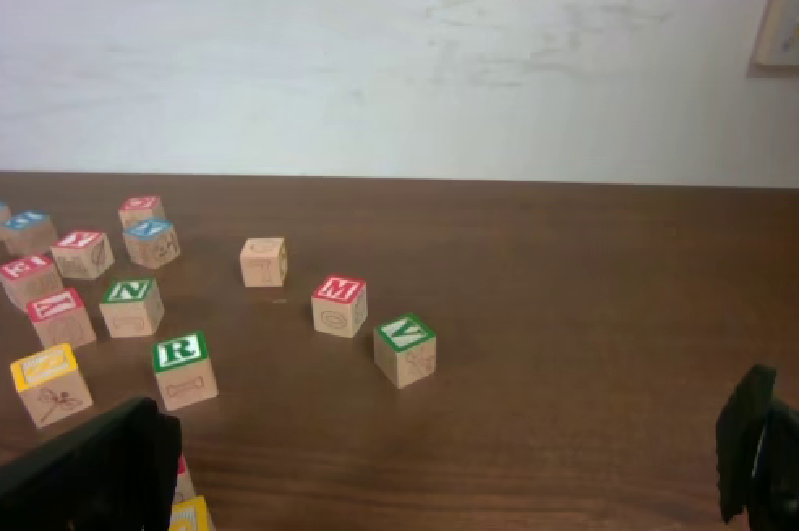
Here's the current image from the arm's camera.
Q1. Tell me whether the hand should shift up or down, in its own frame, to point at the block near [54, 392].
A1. down

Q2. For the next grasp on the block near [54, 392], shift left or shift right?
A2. left

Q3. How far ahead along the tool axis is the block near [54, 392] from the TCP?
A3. 165 millimeters

